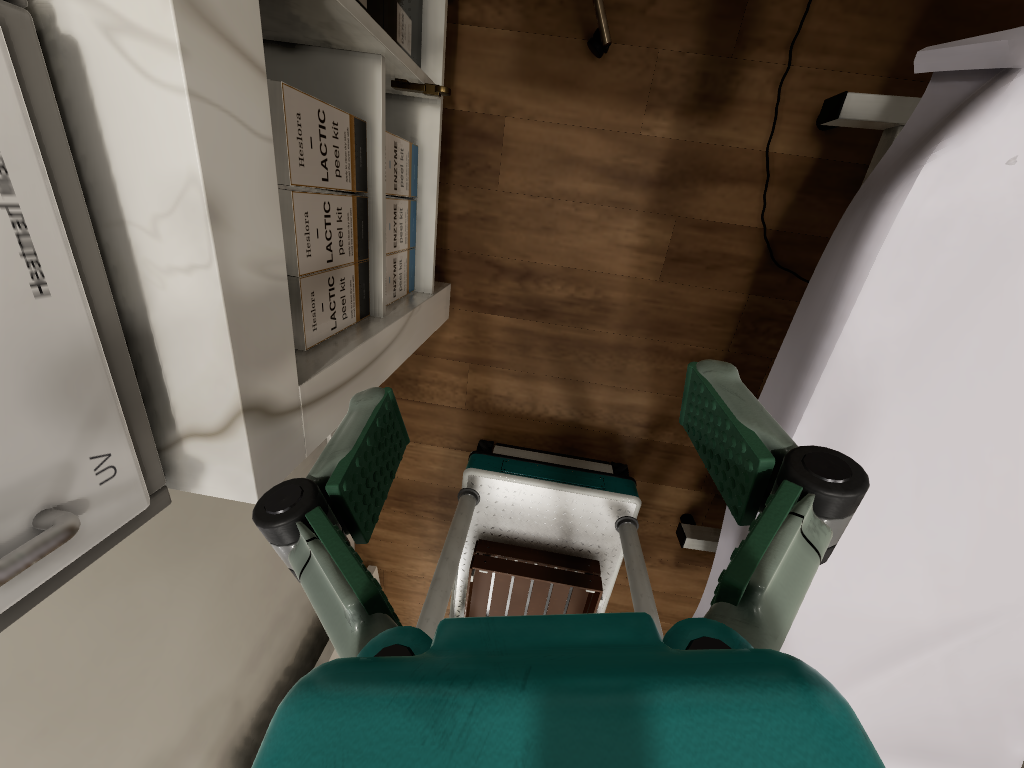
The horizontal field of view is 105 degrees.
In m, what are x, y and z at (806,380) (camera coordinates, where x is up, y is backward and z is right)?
(0.006, -0.667, 0.499)

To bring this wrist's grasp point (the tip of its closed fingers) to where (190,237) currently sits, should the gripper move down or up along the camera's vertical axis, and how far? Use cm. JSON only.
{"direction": "up", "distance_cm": 13.7}

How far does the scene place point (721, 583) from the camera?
0.228ft

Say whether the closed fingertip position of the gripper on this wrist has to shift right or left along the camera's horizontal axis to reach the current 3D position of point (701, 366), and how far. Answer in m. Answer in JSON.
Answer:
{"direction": "right", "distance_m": 0.049}

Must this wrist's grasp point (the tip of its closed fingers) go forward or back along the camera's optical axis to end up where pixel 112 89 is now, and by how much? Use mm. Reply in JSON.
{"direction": "forward", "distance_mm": 174}

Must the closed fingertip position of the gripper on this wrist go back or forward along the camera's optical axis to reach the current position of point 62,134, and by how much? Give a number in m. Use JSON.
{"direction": "forward", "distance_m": 0.170}

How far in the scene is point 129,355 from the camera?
0.385 m

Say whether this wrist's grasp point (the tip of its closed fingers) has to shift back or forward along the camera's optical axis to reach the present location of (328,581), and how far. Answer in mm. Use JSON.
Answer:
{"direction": "back", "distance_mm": 56}

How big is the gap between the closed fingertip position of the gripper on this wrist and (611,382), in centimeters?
124.7

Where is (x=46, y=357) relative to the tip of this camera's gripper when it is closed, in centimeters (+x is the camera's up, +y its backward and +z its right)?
(2.7, -16.6, -36.6)

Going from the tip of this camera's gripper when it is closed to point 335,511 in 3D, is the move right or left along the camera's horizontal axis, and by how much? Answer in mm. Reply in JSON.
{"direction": "left", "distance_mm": 57}

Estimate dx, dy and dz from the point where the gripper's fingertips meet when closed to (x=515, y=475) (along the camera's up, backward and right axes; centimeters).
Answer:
(-28.6, -112.2, 0.2)

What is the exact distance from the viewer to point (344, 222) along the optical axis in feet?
2.207

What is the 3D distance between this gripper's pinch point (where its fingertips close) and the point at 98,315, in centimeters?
44.0

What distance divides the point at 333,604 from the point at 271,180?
470mm

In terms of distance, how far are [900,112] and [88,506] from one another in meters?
1.516

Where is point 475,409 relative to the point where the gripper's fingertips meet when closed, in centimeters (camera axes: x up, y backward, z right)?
(-8.7, -130.0, -14.2)

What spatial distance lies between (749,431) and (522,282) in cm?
118.7

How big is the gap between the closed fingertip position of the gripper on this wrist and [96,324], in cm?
44.0

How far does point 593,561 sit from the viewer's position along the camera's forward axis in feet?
4.395
